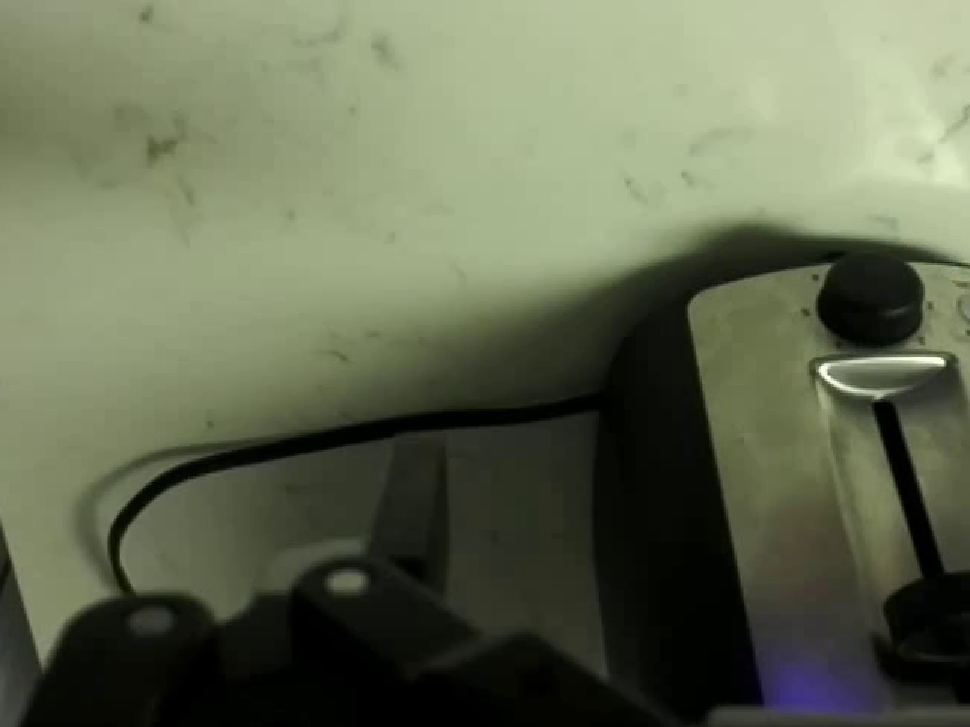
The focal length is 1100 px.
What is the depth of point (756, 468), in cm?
30.1
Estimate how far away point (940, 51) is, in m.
0.302
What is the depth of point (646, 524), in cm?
32.0
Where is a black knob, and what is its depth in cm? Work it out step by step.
Position in the image: (871, 292)
Edges: (823, 287), (922, 312)
Size in pixels = √((922 − 823)² + (312 − 287)²) = 102 px
Actual size ≈ 2.8 cm
Depth = focal length × actual size / size in pixels = 1100 × 2.8 / 102 = 30.2 cm
